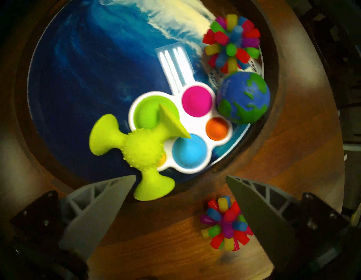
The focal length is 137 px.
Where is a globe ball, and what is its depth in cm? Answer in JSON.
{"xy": [243, 97], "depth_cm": 14.0}
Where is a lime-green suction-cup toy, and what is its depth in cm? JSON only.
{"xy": [136, 145], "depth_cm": 13.5}
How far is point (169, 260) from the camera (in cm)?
20.9
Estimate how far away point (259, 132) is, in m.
0.167
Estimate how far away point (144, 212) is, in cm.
15.5
